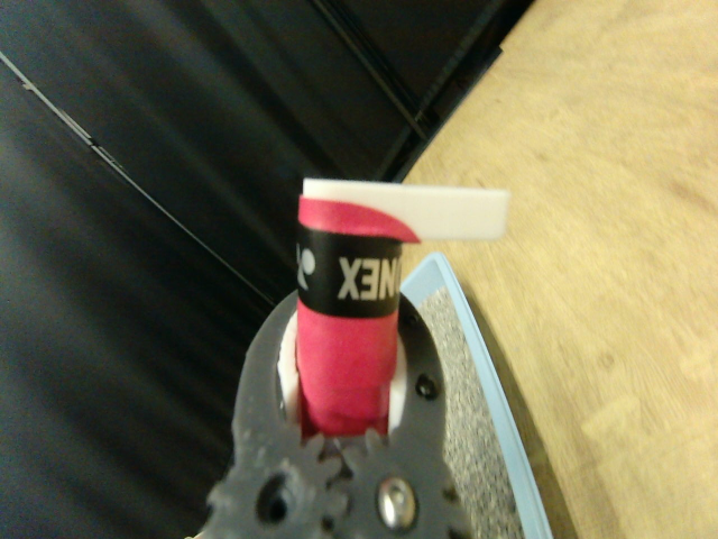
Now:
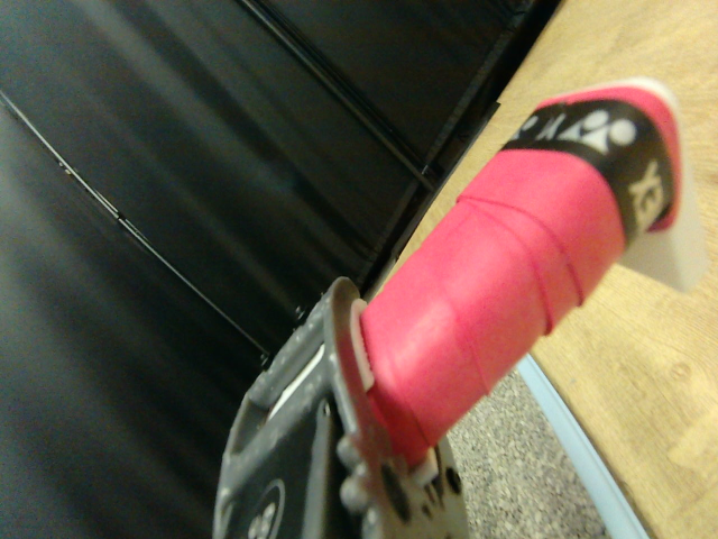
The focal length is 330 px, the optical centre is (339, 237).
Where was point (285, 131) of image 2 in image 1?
[272, 64]
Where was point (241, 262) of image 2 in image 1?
[226, 202]
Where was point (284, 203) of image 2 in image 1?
[270, 144]
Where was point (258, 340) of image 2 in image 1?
[244, 275]
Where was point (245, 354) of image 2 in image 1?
[231, 287]
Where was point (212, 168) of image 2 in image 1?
[193, 102]
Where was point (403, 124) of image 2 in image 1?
[398, 64]
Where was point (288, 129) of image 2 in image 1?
[275, 62]
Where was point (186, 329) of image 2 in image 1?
[174, 265]
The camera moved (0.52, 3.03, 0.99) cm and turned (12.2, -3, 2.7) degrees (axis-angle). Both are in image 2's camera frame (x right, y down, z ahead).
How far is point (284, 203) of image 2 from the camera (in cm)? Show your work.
In image 1: (270, 144)
Lens distortion: small
With the camera's turn undone = (270, 144) rotated by (-12.2, 3, -2.7) degrees = (287, 220)
Parallax in y = 220 - 203 = 17 px
Pixels from centre = 220 - 237 = -17 px
Depth = (focal length * move down - pixels from centre * move ahead) / parallax = (330 * 3.03 - (-17) * 0.99) / 17 = (999.9 - (-16.83)) / 17 = 1016.73 / 17 = 59.8 cm
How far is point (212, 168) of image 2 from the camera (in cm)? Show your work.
In image 1: (193, 102)
Lens distortion: small
With the camera's turn undone = (193, 102) rotated by (-12.2, 3, -2.7) degrees = (217, 186)
Parallax in y = 186 - 168 = 18 px
Pixels from centre = 186 - 237 = -51 px
Depth = (focal length * move down - pixels from centre * move ahead) / parallax = (330 * 3.03 - (-51) * 0.99) / 18 = (999.9 - (-50.49)) / 18 = 1050.39 / 18 = 58.4 cm
